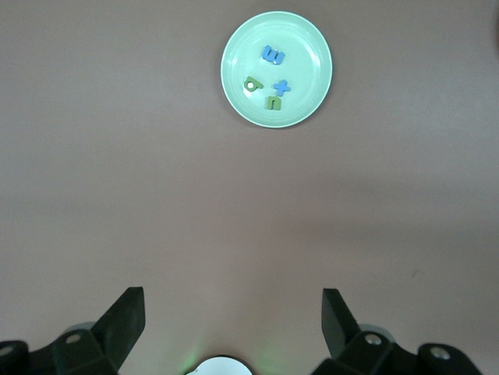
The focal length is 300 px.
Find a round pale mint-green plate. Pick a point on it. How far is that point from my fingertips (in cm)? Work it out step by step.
Where the fingertips would meet: at (233, 305), depth ≈ 16.4 cm
Round pale mint-green plate: at (306, 66), depth ≈ 55.6 cm
Ahead = object depth − fingertip depth = 55.6 − 16.4 = 39.2 cm
Right of the fingertips ≈ 11.0 cm
Down from the fingertips ≈ -29.1 cm
Distance = √(ahead² + right² + down²) = √(39.2² + 11.0² + (-29.1)²) = 50.0 cm
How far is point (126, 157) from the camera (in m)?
0.612
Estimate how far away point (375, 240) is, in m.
0.618
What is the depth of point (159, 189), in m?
0.622
